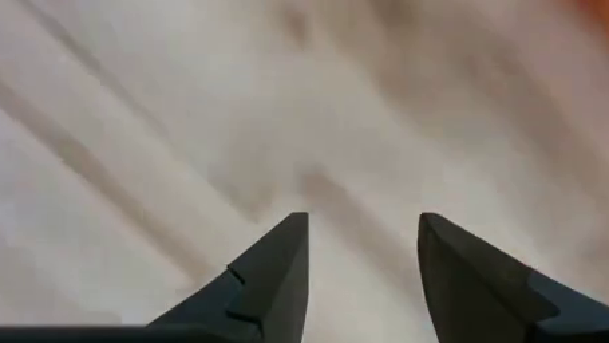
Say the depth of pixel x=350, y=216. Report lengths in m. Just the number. 0.218
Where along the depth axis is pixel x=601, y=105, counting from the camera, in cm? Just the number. 20.1
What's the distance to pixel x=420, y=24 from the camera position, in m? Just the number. 0.200
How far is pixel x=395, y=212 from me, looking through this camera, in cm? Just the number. 21.6
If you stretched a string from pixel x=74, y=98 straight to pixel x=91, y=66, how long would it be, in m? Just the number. 0.018
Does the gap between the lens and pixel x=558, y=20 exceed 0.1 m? Yes
